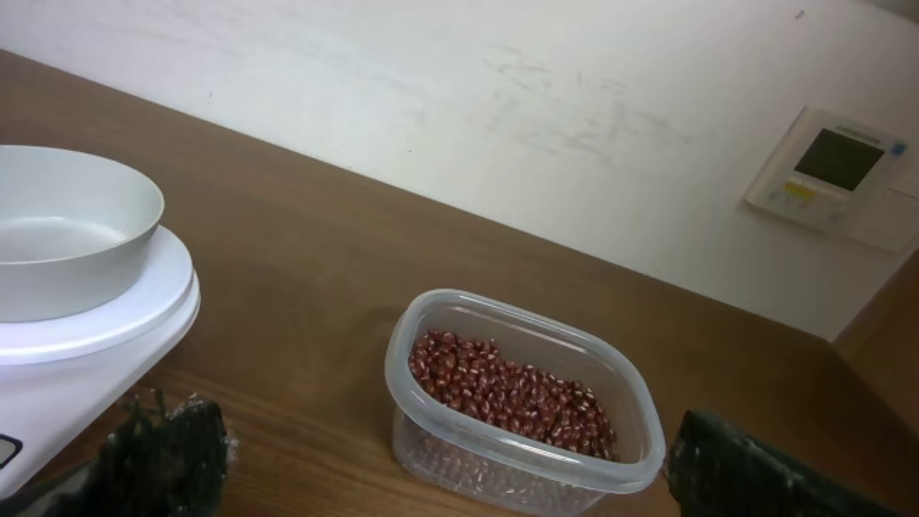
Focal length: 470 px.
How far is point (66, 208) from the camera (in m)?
0.292
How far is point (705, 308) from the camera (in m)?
0.619
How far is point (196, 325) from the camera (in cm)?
31.5
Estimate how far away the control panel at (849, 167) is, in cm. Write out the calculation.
Real span ≈ 12.8 cm
Edges: (825, 231), (866, 127)
Apparent span = √((866 - 825)² + (231 - 127)²) = 112 px
Depth = focal length · real span / apparent span = 470 · 12.8 / 112 = 53.7 cm
